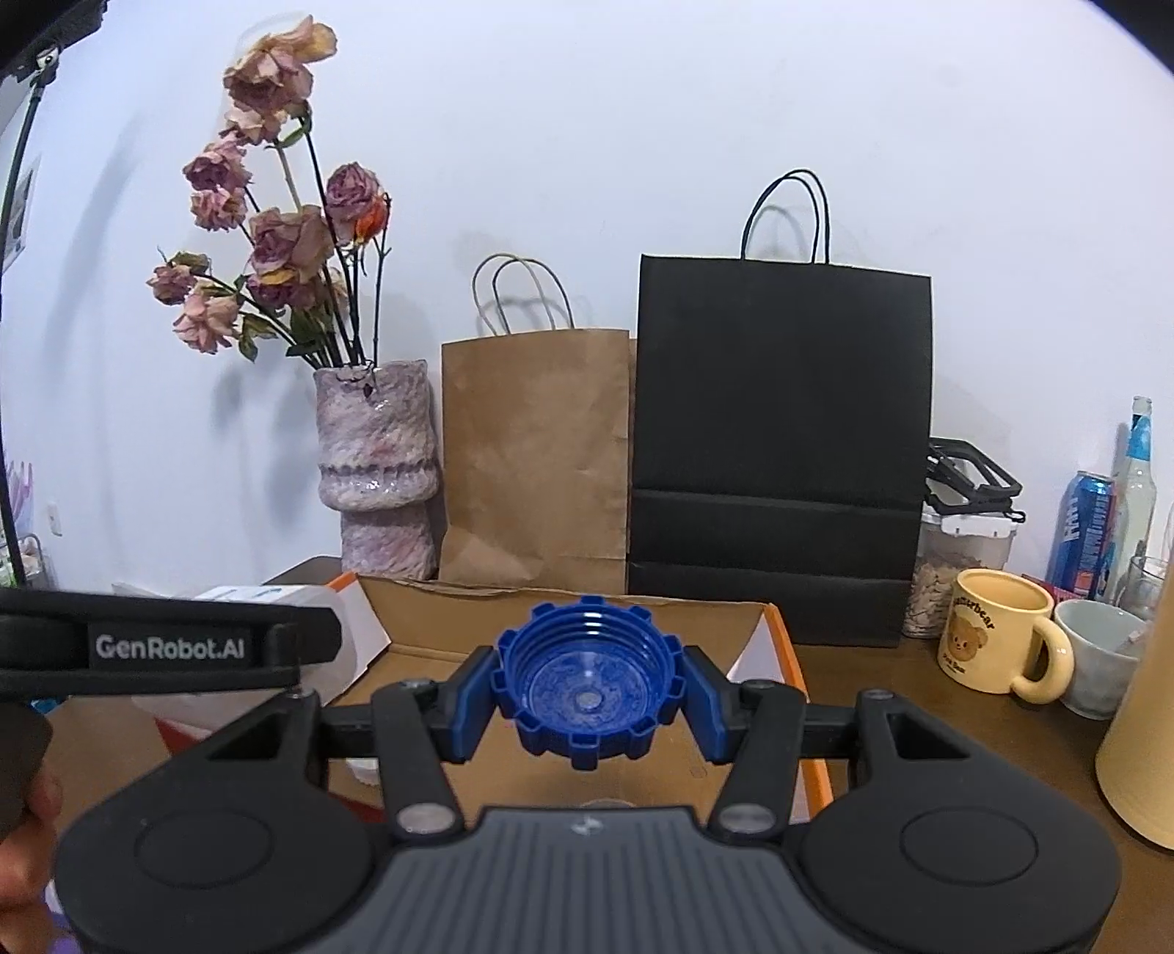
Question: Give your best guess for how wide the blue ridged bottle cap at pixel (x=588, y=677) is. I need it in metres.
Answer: The physical width of the blue ridged bottle cap at pixel (x=588, y=677) comes out to 0.046 m.

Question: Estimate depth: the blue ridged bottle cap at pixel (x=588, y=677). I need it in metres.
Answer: The camera is separated from the blue ridged bottle cap at pixel (x=588, y=677) by 0.143 m.

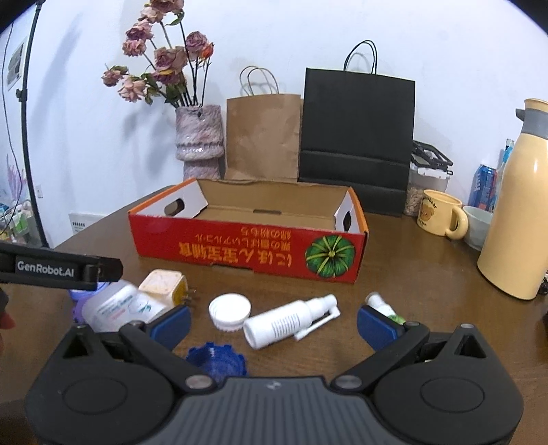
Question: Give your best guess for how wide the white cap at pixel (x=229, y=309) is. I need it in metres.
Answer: The physical width of the white cap at pixel (x=229, y=309) comes out to 0.040 m.

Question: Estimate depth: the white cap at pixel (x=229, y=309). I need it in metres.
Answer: The camera is separated from the white cap at pixel (x=229, y=309) by 0.240 m.

